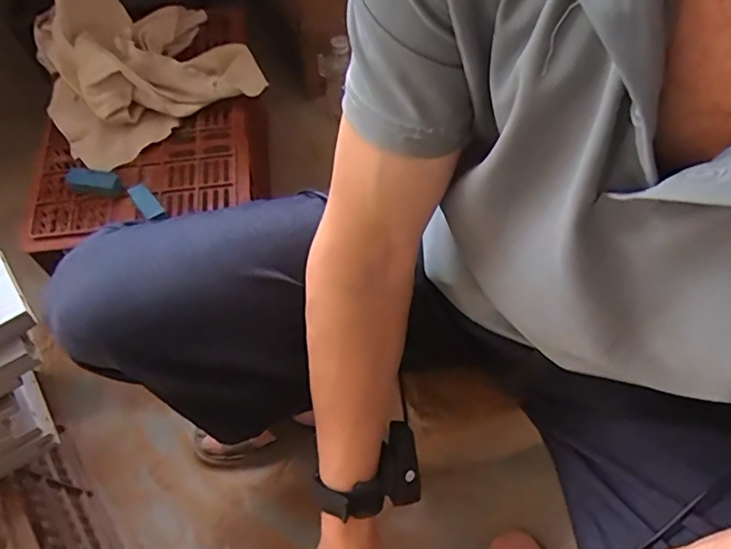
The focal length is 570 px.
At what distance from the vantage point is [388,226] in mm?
375

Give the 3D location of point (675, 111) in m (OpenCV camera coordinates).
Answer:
(0.120, -0.063, 0.219)

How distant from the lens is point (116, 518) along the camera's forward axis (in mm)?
761

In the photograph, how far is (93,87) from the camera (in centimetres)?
74.5

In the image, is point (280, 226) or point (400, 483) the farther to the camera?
point (400, 483)

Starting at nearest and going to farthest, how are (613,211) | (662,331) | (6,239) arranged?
1. (613,211)
2. (662,331)
3. (6,239)

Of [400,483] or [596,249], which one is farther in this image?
[400,483]

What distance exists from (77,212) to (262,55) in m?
0.492

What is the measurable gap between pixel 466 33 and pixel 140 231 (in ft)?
0.956

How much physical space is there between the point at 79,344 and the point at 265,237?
0.154 meters

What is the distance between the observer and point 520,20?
243 millimetres

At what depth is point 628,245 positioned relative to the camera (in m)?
0.272

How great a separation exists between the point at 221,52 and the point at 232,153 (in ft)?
0.546

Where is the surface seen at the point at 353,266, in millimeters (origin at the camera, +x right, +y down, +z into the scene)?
(-8, -5, 388)

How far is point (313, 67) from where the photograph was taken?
1.076 metres

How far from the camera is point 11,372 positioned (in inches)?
18.61

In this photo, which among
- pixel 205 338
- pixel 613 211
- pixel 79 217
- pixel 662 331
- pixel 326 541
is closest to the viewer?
pixel 613 211

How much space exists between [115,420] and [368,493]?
0.501 m

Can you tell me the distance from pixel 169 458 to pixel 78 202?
0.375 meters

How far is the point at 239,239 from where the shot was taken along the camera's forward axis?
444 millimetres

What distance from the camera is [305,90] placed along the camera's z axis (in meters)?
1.150

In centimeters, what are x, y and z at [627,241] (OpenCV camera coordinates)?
(12.5, -1.6, 27.0)

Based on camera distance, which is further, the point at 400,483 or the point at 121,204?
the point at 121,204
